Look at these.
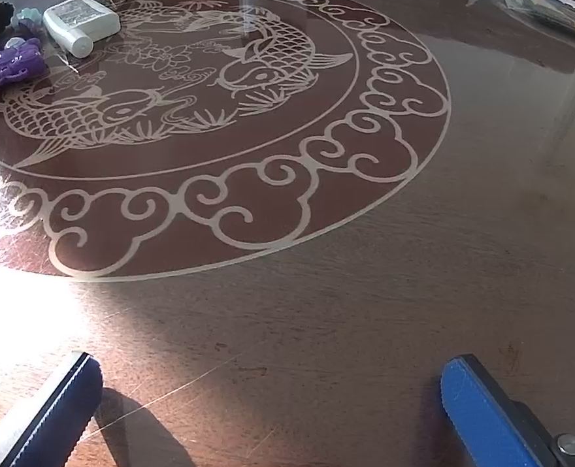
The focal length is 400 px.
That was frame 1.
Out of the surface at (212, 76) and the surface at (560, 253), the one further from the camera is the surface at (212, 76).
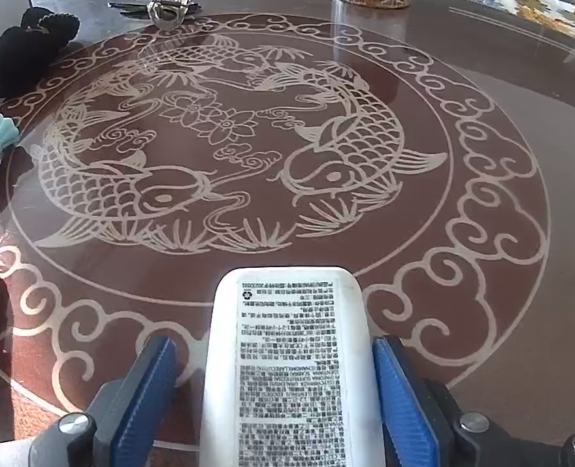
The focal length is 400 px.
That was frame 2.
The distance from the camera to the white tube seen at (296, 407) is 4.0 inches.
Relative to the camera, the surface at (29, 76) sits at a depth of 9.6 inches.
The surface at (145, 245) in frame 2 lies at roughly 6.1 inches from the camera.
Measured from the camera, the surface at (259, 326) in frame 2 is 4.5 inches away.
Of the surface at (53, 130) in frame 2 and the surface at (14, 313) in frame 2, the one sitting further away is the surface at (53, 130) in frame 2.
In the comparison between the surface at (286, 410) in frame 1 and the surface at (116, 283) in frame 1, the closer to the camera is the surface at (286, 410) in frame 1.
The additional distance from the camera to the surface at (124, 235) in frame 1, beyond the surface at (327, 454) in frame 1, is 1.7 inches.
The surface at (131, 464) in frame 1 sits 3.7 inches from the camera.
